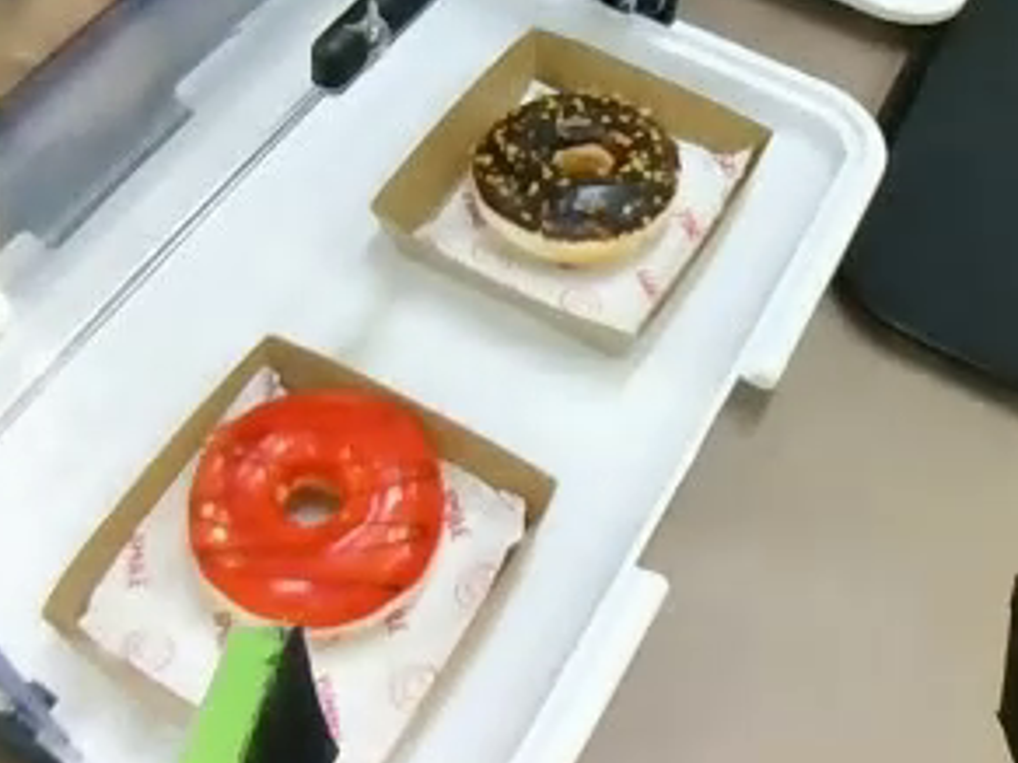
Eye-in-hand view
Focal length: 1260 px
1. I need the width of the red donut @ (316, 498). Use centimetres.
9.1cm or so.
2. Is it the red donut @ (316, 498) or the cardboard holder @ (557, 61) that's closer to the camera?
I'd say the red donut.
